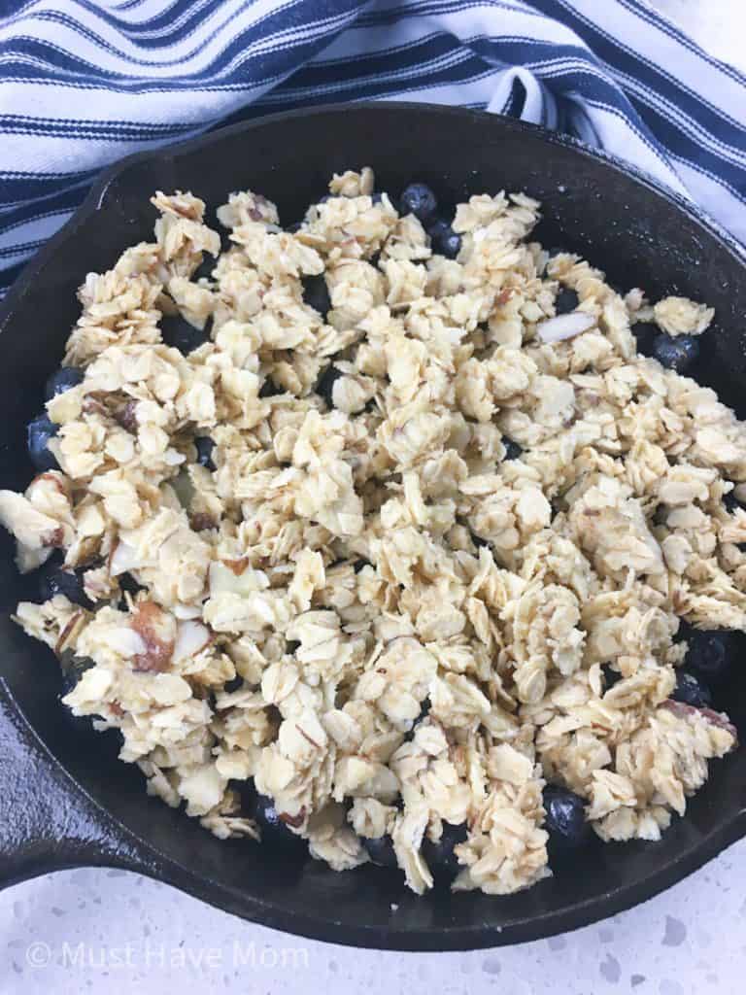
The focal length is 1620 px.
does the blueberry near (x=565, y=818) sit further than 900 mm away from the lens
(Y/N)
N.
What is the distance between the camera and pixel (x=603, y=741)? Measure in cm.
~47.3 cm.
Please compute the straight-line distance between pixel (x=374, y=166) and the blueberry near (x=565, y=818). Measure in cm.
~23.1 cm.
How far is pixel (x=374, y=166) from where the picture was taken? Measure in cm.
~55.6 cm.
